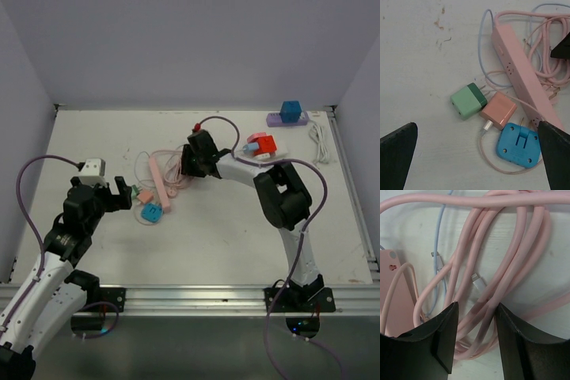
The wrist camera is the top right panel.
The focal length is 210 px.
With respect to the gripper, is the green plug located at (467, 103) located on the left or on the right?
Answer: left
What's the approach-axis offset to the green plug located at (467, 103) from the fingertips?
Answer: 111 millimetres
